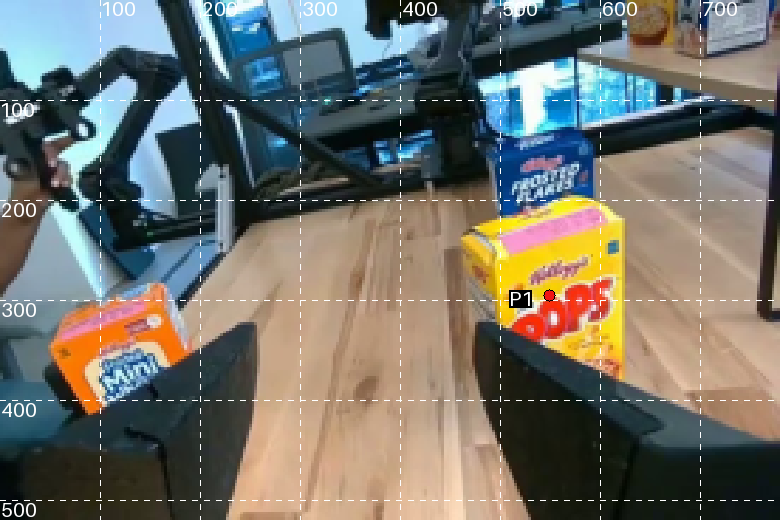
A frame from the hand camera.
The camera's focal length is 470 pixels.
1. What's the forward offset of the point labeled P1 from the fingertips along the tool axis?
129 millimeters
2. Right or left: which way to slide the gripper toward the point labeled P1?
right
